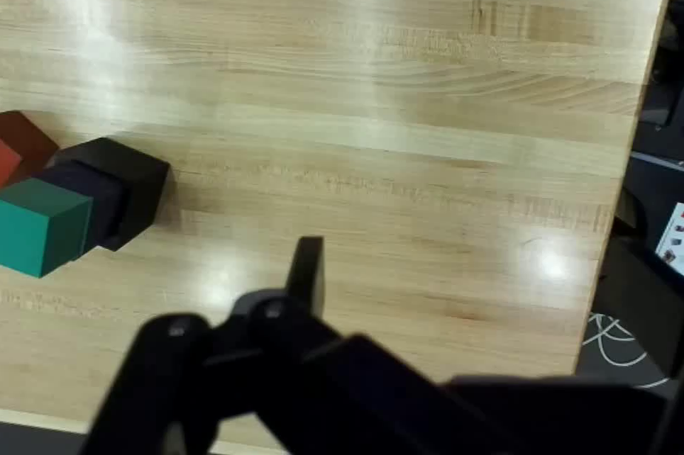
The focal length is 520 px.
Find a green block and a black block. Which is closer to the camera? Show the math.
Green block: at (35, 212), depth ≈ 32.8 cm
Black block: at (140, 170), depth ≈ 44.2 cm
Depths: 32.8 < 44.2
Closer to the camera: green block
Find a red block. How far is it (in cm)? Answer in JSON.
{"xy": [4, 149], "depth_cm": 43.6}
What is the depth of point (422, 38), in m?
0.43
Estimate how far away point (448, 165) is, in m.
0.46
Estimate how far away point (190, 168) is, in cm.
48.0
